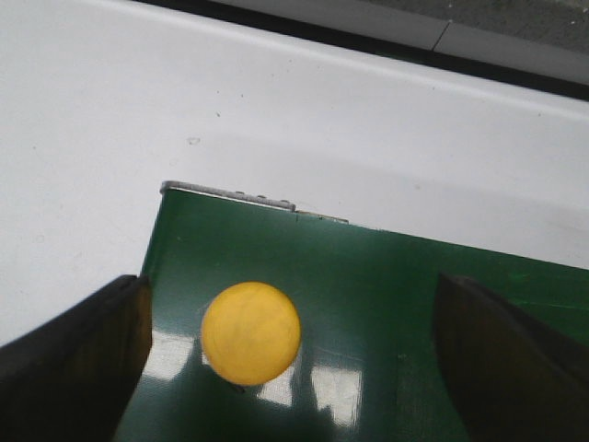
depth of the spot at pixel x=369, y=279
25.9 cm
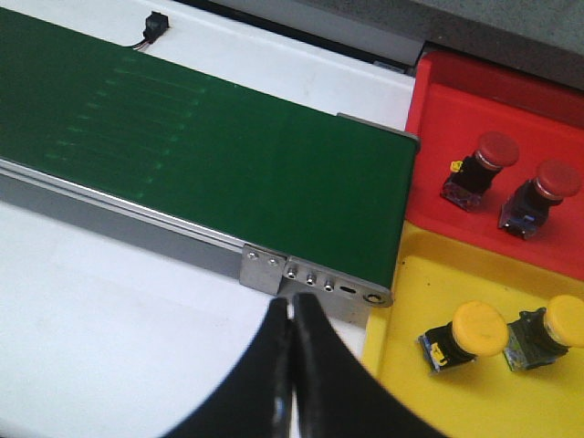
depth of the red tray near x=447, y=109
52.2 cm
